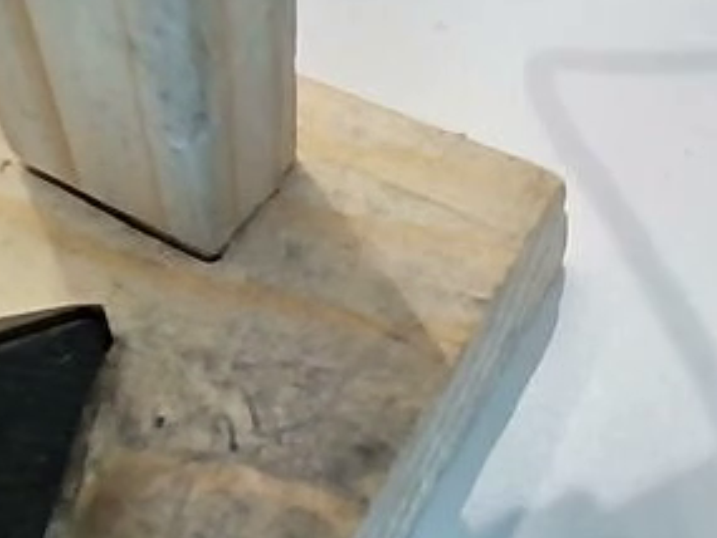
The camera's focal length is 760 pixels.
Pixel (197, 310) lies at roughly 10 centimeters from the camera.
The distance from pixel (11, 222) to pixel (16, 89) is 2 centimeters.
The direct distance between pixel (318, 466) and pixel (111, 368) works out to 3 centimeters.
